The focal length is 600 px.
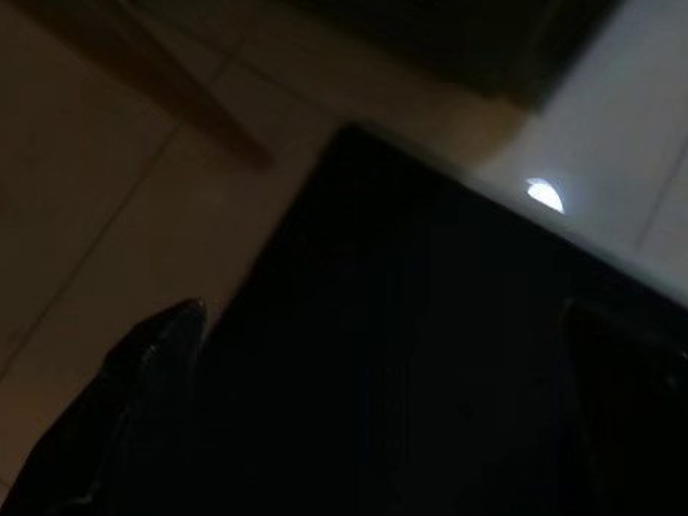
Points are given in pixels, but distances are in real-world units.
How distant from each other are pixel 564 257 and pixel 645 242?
0.310ft

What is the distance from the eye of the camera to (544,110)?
73.6 centimetres

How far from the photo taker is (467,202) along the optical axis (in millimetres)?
708

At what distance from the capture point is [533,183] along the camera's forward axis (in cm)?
70.5

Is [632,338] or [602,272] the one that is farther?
[602,272]

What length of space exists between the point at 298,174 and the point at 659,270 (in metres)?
0.43

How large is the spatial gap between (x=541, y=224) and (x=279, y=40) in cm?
43.3

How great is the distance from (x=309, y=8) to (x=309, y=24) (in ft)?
0.07

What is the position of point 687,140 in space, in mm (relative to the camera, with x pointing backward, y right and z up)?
(-716, 416, 143)

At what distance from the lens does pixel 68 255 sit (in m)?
0.72

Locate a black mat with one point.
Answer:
(457,381)

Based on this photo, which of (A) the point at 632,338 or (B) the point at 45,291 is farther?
(B) the point at 45,291

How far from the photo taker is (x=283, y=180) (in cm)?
73.9

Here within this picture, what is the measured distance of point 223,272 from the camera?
700mm

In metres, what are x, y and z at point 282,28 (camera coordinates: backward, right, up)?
(-0.824, -0.086, 0.320)

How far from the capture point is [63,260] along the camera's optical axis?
72.2 centimetres

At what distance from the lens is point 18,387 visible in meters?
0.68
